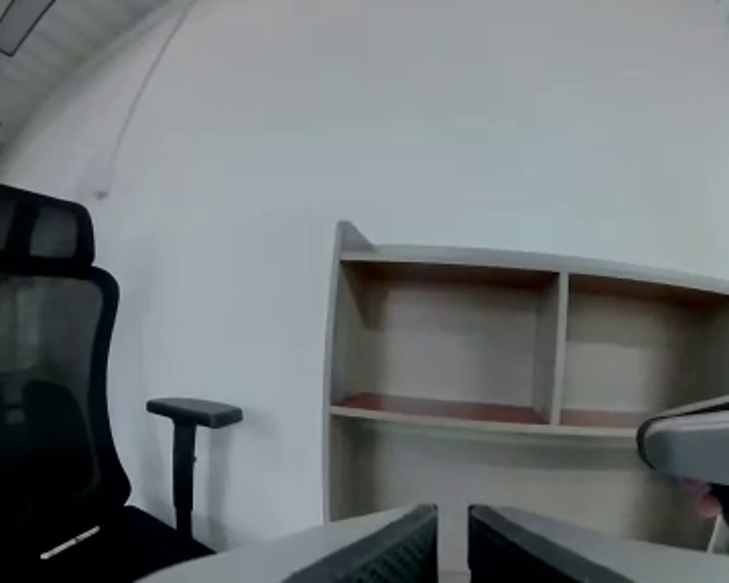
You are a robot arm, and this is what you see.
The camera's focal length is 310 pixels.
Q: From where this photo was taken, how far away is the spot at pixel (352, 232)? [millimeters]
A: 484mm
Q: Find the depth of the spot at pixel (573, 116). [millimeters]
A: 498mm
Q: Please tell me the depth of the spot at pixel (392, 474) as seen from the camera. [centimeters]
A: 48.5cm
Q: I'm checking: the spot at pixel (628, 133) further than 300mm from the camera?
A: Yes
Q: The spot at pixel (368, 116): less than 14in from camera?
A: No
